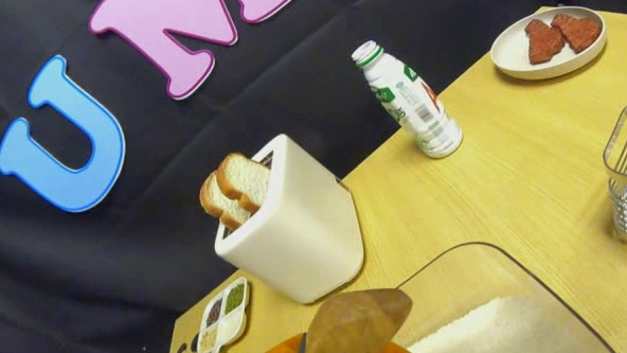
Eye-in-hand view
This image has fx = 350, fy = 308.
What distance separates the small bottle at (x=408, y=101) from the camera (inches)? Roughly is fine. Leave out the unit.

16

How far is the wooden table at (x=532, y=186) to the wooden spoon at (x=352, y=334) (inches)? Roughly is fine. Leave out the unit.

12

How far back from the lens is the surface at (x=606, y=125) (inches)? Roughly is fine. Leave out the unit.

10

What's the distance to the wooden table at (x=532, y=186) from the camera position (inches)? Roughly is fine. Leave out the unit.

12

How much distance separates the camera from the wooden spoon at (x=352, y=334) (inches)? Roughly is fine. Leave out the unit.

4

The surface at (x=573, y=347) or the surface at (x=129, y=83): which one is farther away from the camera?

surface at (x=129, y=83)

How far back is the surface at (x=78, y=138) relative to the surface at (x=247, y=259), as seen by the camera (inches)? Roughly is fine. Leave out the unit.

8

camera to the surface at (x=504, y=287) distance pls
(in inches) Roughly is fine. Leave out the unit.

10

